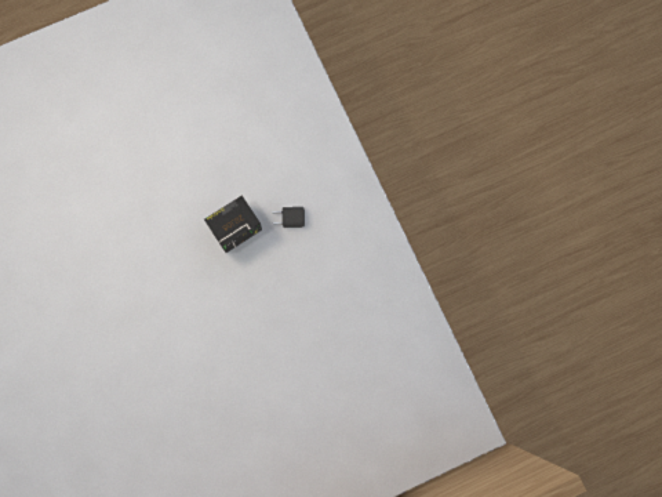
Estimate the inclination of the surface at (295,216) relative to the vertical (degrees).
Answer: 89
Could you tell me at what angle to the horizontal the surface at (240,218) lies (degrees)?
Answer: 0
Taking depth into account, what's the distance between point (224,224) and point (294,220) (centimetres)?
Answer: 12.2
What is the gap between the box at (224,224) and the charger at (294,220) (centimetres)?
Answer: 1.9
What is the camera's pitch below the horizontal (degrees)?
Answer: 81
